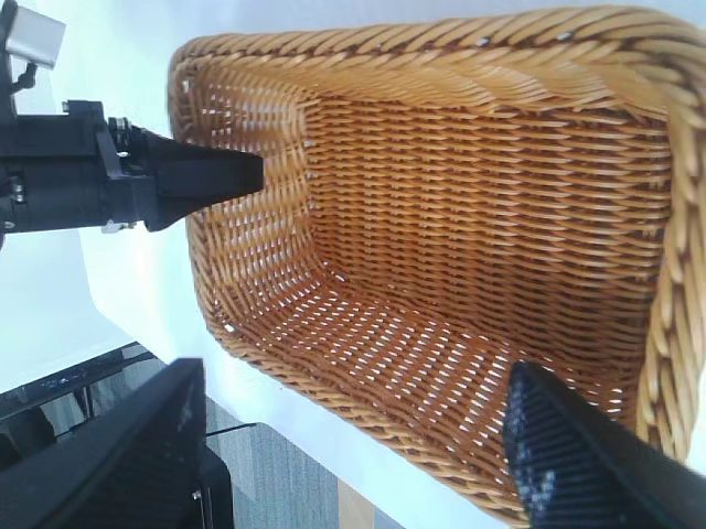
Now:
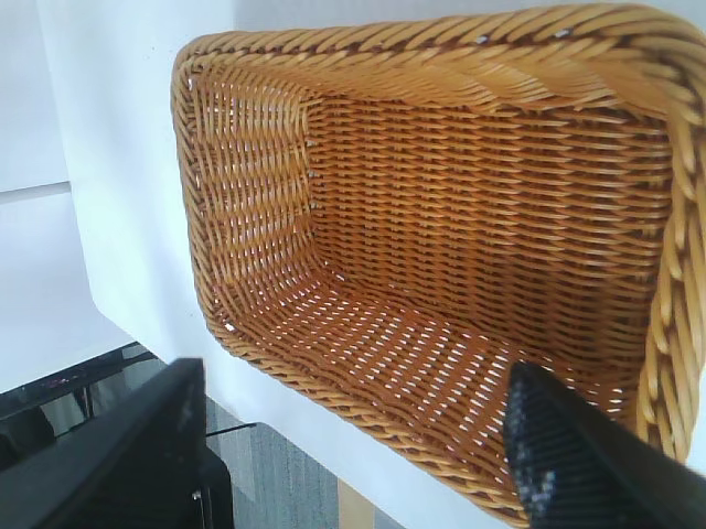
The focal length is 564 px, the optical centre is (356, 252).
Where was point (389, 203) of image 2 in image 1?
[389, 204]
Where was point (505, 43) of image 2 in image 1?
[506, 46]
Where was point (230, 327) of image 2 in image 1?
[229, 328]
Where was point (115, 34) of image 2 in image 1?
[112, 35]
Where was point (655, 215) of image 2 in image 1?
[655, 216]
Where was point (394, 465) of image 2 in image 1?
[394, 466]
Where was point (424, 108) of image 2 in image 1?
[422, 109]
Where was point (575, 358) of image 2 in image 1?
[575, 359]
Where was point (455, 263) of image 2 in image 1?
[454, 264]
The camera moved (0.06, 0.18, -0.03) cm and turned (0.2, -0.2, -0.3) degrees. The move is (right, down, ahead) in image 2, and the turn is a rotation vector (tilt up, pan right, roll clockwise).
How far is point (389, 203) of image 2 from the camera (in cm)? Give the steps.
In image 1: (389, 204)
Lens distortion: small
Corrected for the turn = (389, 204) rotated by (-0.2, 0.2, 0.3) degrees = (391, 206)
Disparity in y = 206 - 203 = 3 px, too small to triangulate
Depth ~ 33.4 cm
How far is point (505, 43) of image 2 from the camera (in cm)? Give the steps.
In image 1: (506, 46)
Lens distortion: small
Corrected for the turn = (506, 46) rotated by (-0.2, 0.2, 0.3) degrees = (509, 49)
Disparity in y = 49 - 43 = 6 px, too small to triangulate
Depth ~ 18.1 cm
